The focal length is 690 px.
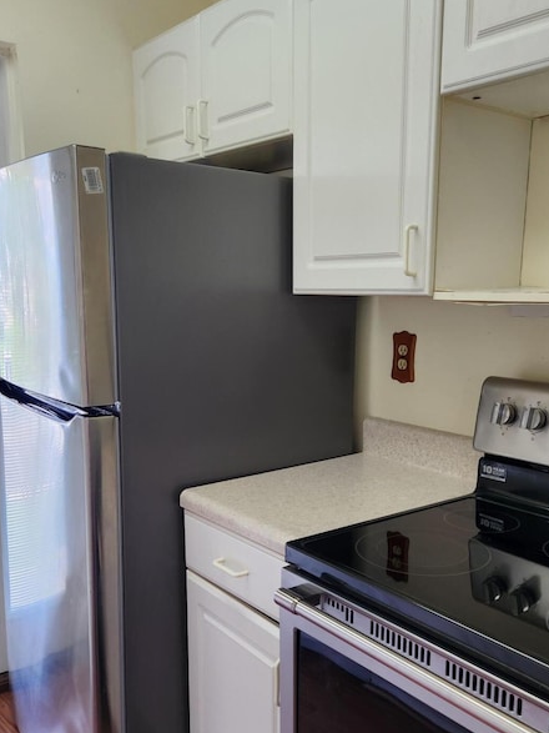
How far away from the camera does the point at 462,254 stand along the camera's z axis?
4.48 feet

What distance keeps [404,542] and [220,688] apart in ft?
2.01

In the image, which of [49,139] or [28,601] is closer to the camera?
[28,601]

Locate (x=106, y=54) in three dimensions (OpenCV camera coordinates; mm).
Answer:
(-523, -975, 2249)

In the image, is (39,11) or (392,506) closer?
(392,506)

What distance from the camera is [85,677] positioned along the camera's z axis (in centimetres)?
154

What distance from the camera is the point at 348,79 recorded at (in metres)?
1.44

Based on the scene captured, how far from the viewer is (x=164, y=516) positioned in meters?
1.58

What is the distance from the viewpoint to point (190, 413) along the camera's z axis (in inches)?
62.7

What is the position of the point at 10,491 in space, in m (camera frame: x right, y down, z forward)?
(-0.72, 0.34, 1.90)

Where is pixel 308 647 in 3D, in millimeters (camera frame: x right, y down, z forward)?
(60, 488, 1162)

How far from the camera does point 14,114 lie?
212 cm

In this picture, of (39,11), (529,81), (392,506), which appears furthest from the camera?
(39,11)

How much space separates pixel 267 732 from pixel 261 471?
611mm

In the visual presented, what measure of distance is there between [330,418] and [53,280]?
79 centimetres

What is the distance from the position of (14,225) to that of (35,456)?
55 centimetres

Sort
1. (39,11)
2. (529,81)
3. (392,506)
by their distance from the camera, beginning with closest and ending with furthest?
(529,81)
(392,506)
(39,11)

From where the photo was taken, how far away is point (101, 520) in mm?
1491

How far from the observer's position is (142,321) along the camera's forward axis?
1.50 metres

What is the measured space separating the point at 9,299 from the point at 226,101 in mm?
742

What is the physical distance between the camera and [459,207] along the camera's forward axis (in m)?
1.36

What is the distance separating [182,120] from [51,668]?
1.50 metres

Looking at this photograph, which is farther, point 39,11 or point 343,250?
point 39,11
